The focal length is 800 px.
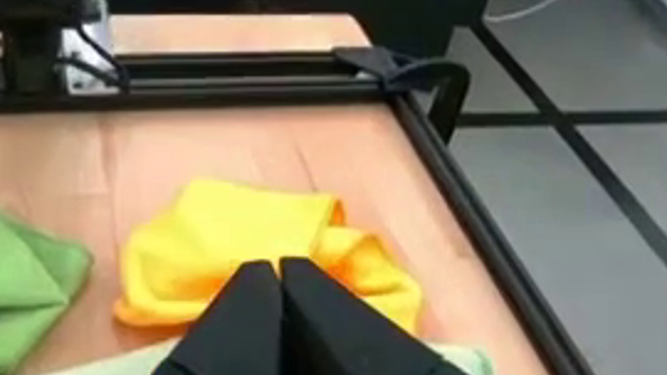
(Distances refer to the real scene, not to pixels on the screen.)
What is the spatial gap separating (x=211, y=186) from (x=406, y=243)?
179 mm

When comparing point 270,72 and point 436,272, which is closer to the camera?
point 436,272

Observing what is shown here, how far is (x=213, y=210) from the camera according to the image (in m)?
0.59

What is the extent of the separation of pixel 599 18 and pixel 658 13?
0.752 feet

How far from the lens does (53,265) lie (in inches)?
21.52

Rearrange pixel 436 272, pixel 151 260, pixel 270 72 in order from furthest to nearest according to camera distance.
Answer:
pixel 270 72 → pixel 436 272 → pixel 151 260

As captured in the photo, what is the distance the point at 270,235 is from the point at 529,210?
5.592ft

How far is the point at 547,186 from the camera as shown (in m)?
2.31

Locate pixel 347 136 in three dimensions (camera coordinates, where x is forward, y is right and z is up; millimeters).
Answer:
(791, 9, 50)

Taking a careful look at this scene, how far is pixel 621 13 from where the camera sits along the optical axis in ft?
10.67

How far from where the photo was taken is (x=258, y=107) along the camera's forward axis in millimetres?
798

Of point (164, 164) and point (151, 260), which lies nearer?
point (151, 260)

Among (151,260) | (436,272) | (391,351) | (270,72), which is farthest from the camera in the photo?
(270,72)

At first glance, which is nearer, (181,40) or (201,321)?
(201,321)

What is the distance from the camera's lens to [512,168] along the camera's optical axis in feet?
7.66

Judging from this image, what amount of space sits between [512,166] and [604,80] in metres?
0.68

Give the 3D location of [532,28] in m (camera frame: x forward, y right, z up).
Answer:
(3.011, 0.693, 0.576)

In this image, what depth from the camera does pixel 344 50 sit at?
2.879 feet

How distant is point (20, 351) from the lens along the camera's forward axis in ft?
1.66

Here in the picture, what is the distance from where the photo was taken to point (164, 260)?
55.3 centimetres

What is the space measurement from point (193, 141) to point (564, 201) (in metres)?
1.69

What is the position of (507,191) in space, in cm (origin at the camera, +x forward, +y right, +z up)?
(224.9, 44.8, -0.7)

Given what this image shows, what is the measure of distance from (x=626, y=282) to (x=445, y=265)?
5.000 feet
